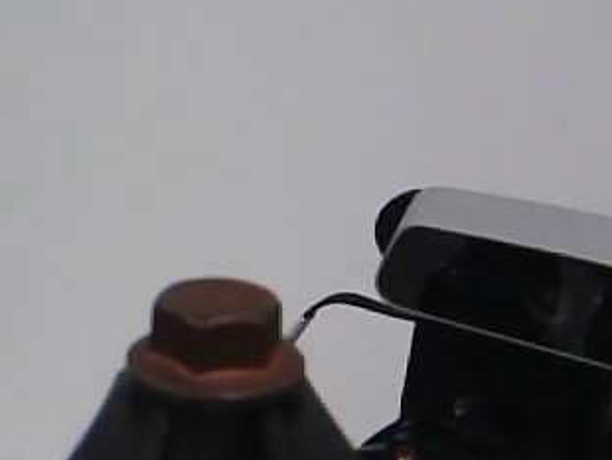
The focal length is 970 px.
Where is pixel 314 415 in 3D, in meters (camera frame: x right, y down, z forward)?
(0.001, 0.019, 0.105)

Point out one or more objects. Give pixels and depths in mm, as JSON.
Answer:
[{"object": "bolt", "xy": [218, 334], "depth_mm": 100}]

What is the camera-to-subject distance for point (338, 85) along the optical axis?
0.627 meters

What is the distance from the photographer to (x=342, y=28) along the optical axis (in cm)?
61.3

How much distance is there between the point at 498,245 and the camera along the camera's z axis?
0.655ft

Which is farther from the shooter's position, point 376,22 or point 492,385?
point 376,22

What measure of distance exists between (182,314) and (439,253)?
0.371 ft

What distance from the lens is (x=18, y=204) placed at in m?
0.694

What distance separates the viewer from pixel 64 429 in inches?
29.86

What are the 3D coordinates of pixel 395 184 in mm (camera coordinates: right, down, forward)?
(58, -30, 644)

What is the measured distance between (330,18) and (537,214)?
42.8 cm

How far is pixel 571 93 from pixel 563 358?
431 mm

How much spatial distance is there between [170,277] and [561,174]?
0.271 m

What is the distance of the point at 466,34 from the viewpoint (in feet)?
1.982

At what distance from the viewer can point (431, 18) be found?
0.604m

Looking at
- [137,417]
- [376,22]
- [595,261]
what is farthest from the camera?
[376,22]

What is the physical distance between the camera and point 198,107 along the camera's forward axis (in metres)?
0.646

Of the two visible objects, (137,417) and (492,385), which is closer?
(137,417)
